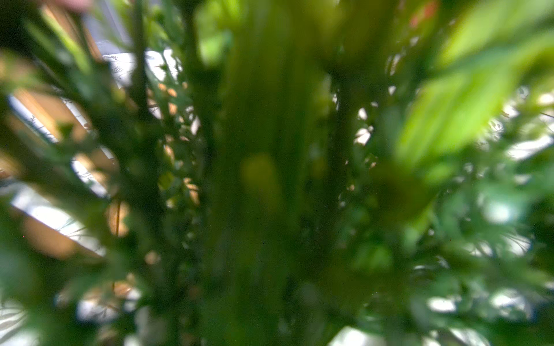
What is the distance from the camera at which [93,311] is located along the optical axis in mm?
87

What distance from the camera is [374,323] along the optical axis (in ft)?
0.288

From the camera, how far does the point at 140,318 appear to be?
0.222 ft

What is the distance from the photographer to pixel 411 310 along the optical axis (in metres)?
0.069

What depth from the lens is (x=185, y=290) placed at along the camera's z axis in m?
0.100
